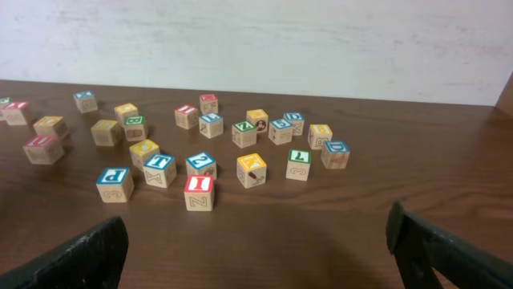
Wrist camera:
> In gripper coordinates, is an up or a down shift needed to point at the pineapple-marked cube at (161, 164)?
down
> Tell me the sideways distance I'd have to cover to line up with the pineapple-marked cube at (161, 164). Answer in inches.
left by 4.6 in
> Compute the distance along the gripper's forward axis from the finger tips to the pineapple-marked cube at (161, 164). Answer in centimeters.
21.2 cm
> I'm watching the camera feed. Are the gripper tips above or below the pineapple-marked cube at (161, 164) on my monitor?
below
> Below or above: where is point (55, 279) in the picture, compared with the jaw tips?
below
